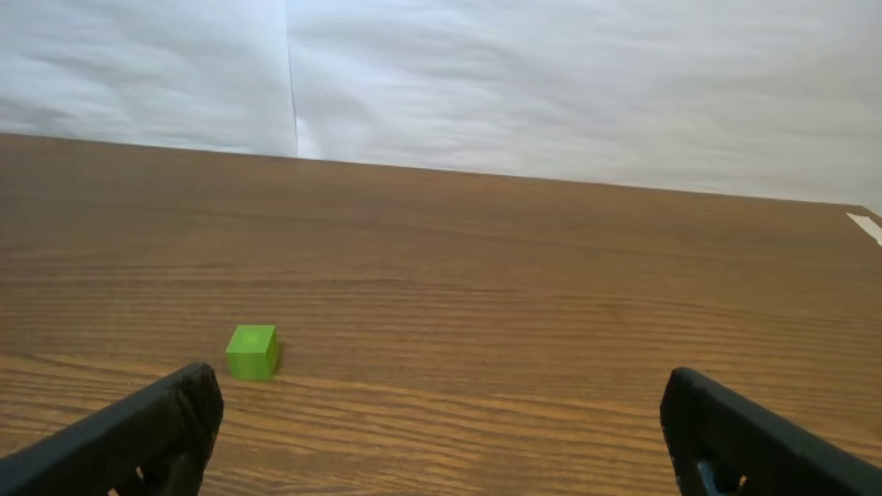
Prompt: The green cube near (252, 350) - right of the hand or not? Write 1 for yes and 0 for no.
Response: 0

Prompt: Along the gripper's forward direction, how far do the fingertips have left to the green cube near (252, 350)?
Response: 15.8 cm along the approach axis.

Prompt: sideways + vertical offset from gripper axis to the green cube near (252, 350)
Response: You'd move 12.7 cm left and 12.6 cm down.

